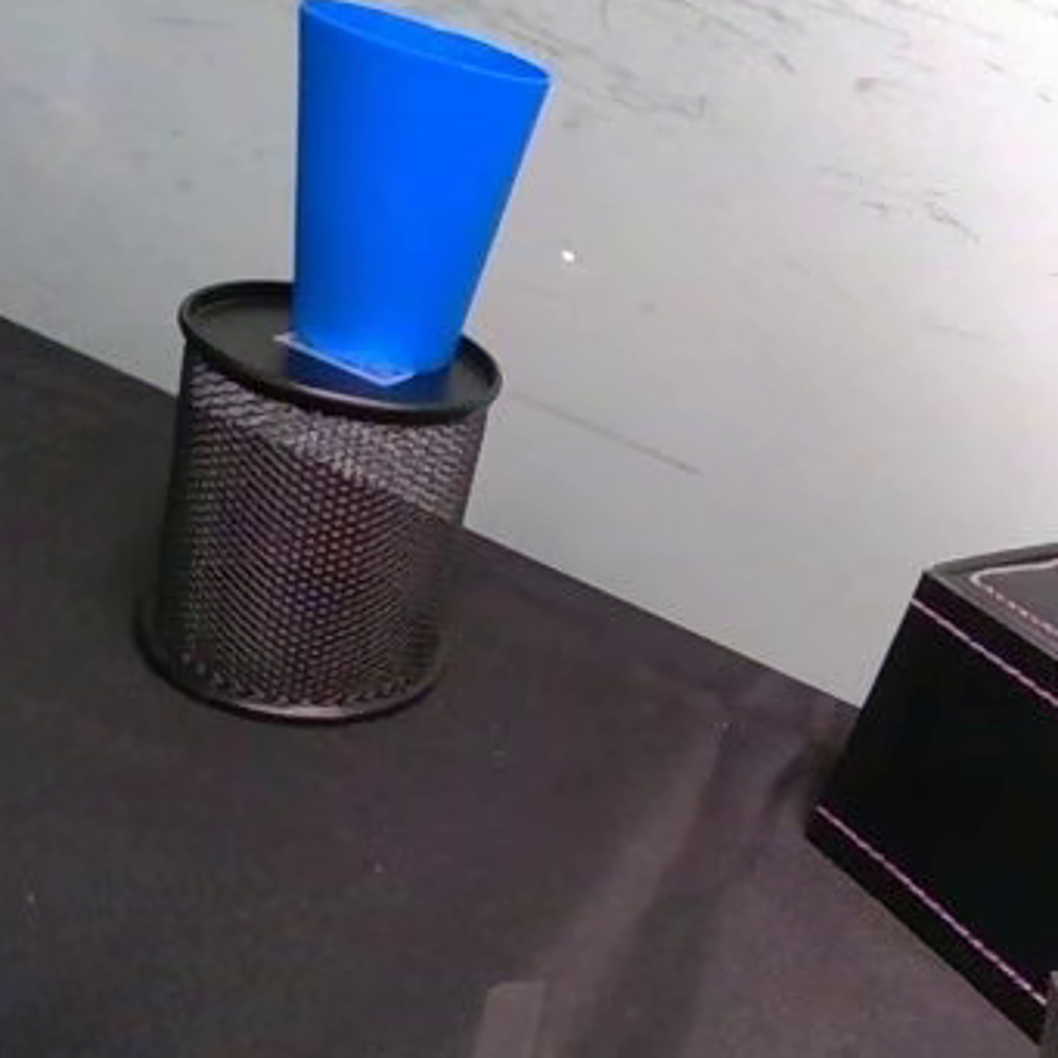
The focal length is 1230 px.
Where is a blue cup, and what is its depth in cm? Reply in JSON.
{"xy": [417, 113], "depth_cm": 28.7}
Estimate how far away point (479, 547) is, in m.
0.458
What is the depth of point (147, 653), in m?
0.345
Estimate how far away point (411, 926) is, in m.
0.290
